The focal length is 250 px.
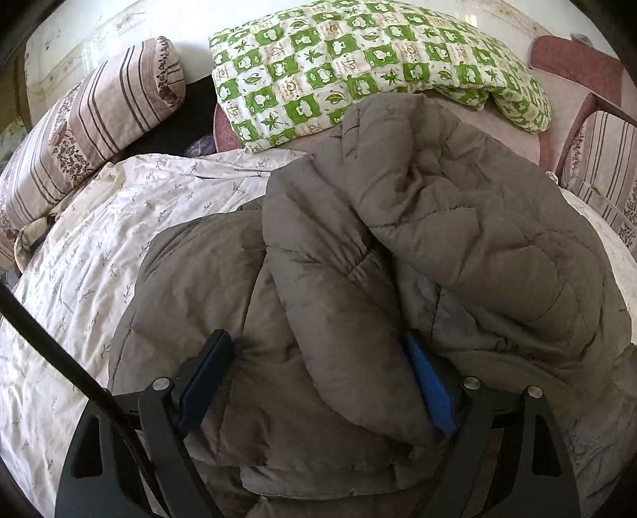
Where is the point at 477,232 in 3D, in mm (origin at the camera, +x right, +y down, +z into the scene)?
(68, -14, 87)

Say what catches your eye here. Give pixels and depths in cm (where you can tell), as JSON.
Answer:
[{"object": "bed", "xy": [80, 279]}, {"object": "grey coat", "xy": [417, 247], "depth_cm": 9.3}]

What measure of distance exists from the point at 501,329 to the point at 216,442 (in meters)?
0.13

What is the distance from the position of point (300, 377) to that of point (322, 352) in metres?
0.02

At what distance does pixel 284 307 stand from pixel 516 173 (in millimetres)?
185

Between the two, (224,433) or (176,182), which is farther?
(176,182)

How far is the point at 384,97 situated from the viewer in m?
0.13

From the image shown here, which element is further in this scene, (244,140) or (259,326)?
(244,140)

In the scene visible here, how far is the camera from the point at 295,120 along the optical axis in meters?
0.31

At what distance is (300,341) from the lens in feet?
0.32

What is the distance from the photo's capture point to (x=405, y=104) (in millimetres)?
122

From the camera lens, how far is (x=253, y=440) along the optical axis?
0.252 feet

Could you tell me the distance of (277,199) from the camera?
13.2 cm

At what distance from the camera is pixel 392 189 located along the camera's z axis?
0.318ft

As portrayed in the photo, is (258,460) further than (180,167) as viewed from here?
No

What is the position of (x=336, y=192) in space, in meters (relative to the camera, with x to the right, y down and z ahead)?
(0.010, -0.037, 0.121)

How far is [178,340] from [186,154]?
44.4cm

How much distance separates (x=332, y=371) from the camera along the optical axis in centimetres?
8.3
